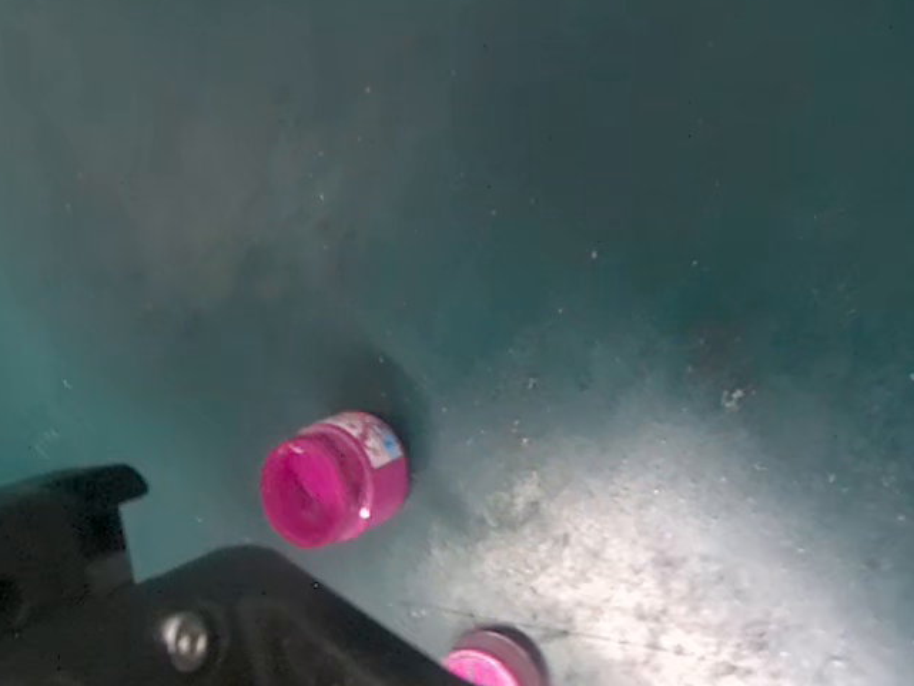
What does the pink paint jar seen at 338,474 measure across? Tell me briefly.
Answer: About 45 mm.
